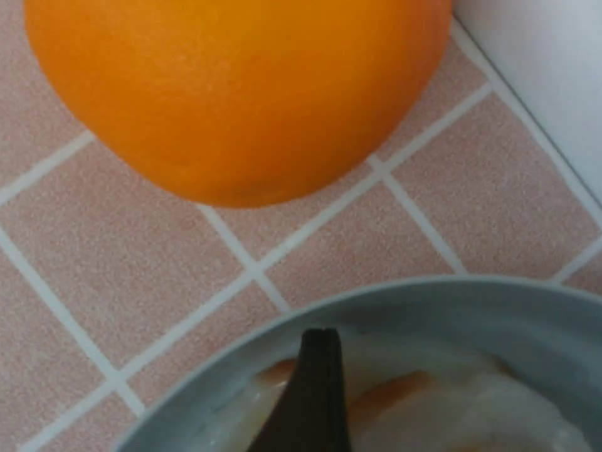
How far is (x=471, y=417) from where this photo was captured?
12.6 centimetres

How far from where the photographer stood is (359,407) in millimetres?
127

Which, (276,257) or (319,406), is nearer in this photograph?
(319,406)

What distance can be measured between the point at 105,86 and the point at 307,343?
5.8 cm

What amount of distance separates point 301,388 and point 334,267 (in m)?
0.049

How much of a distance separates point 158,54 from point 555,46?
89mm

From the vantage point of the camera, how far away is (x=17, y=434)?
0.410 ft

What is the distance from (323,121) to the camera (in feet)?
0.306

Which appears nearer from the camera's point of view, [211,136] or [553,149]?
[211,136]

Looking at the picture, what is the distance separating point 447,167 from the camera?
14.9cm

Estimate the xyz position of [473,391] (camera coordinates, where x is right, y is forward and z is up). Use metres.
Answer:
(0.039, 0.129, -0.037)

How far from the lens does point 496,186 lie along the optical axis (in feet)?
0.494

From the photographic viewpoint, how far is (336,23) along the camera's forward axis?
0.087m

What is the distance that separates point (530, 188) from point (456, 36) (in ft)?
0.144

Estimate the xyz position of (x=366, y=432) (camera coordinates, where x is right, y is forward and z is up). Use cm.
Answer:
(1.4, 12.2, -4.4)

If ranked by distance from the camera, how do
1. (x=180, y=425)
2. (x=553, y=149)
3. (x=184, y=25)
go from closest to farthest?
(x=184, y=25) → (x=180, y=425) → (x=553, y=149)

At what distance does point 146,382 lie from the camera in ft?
0.430

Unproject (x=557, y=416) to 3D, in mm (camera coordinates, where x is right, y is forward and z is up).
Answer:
(57, 129, -42)

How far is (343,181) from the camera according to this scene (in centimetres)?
14.3

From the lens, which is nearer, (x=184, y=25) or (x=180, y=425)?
(x=184, y=25)

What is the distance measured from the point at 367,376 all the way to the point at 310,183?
51 mm

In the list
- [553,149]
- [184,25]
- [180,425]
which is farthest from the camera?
[553,149]

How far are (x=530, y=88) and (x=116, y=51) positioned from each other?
0.101 m
